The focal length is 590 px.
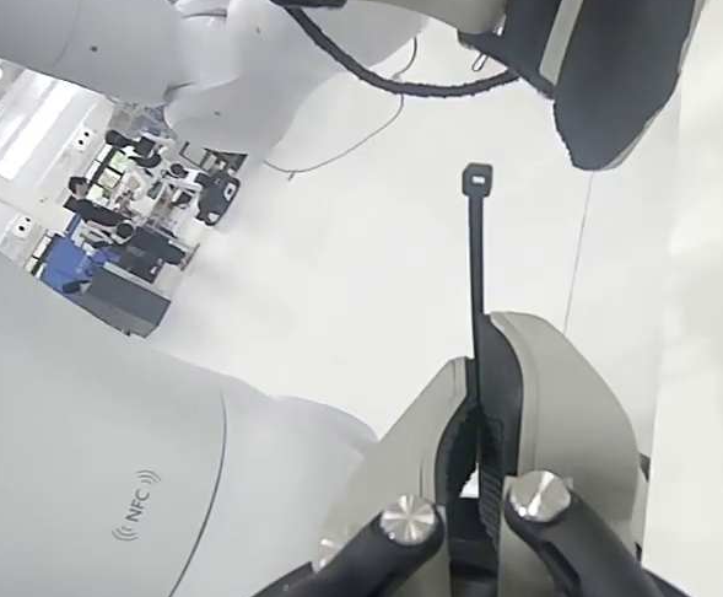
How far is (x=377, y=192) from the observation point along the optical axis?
287.8 centimetres

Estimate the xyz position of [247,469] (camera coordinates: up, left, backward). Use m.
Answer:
(-0.110, 0.072, -0.382)

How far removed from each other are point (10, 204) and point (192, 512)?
514.5 centimetres

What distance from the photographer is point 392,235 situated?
2.513m

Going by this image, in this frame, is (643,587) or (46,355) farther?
(46,355)

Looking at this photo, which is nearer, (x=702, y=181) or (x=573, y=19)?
(x=573, y=19)

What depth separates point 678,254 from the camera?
1.054 feet

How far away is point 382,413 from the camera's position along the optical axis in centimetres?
189.7

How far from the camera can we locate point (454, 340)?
5.897 feet

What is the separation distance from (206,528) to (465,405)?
28.8cm

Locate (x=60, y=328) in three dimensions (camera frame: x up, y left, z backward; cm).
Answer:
(-1.7, 17.0, -35.7)

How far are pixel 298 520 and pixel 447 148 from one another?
2319mm

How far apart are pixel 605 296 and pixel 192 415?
1.247 m

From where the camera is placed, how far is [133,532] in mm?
333

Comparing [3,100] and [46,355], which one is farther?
[3,100]

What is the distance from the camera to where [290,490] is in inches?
15.23

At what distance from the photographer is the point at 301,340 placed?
8.792 ft

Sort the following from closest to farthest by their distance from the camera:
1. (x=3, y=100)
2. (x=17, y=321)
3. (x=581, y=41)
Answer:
(x=581, y=41)
(x=17, y=321)
(x=3, y=100)

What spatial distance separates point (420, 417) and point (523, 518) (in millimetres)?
35

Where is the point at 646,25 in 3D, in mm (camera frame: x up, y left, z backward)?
(56, -58, -116)

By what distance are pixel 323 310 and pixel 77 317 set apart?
7.466 feet

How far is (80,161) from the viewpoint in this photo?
4622 millimetres

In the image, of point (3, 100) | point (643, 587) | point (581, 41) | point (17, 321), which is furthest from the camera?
point (3, 100)
